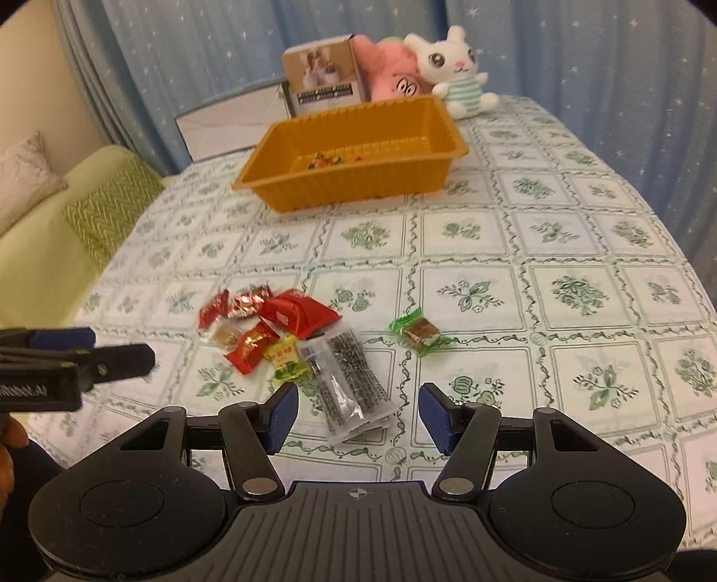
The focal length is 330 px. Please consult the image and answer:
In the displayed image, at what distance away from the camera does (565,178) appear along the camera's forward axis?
1.161 ft

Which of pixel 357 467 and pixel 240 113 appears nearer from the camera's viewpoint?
pixel 357 467

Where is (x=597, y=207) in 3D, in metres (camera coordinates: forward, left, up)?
(0.308, -0.283, 0.121)

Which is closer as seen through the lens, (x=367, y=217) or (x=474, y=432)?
(x=474, y=432)

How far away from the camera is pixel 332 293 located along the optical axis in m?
0.301

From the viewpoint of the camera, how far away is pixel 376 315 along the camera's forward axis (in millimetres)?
273

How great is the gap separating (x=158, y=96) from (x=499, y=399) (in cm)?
150.5

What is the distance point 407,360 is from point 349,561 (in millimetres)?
205

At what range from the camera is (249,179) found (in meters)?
0.383

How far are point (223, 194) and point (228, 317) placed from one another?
0.294 meters

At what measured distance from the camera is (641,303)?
0.217 meters

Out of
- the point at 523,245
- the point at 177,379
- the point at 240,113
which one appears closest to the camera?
the point at 177,379

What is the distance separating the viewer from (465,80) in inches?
18.47

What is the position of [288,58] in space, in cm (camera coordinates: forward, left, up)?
(49.1, 13.0, 47.2)

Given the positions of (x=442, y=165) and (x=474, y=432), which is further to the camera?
(x=442, y=165)

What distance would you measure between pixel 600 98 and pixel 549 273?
0.710 m

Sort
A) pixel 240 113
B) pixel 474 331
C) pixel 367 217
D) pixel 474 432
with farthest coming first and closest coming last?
pixel 240 113
pixel 367 217
pixel 474 331
pixel 474 432

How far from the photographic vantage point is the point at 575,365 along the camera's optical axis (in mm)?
204

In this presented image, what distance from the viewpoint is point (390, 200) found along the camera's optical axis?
1.247 ft

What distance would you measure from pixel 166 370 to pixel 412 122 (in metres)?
0.471

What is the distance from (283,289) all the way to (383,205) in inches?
6.08

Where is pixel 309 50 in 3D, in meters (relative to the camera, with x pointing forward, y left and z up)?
(0.475, 0.088, 0.477)

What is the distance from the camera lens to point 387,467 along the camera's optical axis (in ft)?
0.632
